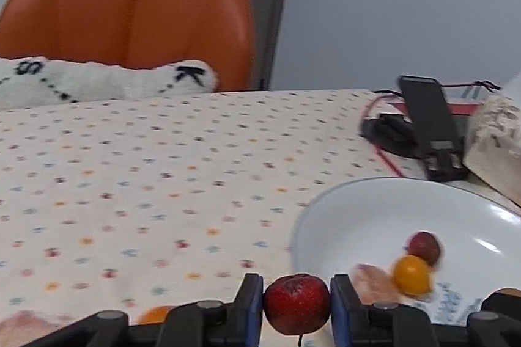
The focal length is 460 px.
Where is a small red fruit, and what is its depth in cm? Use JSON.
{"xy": [298, 299], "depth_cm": 14.0}
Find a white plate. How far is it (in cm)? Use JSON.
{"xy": [356, 222], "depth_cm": 31.0}
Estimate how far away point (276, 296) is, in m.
0.142
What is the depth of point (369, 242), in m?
0.307
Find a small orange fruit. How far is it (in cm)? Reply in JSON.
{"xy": [411, 272], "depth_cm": 27.2}
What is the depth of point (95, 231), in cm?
28.4
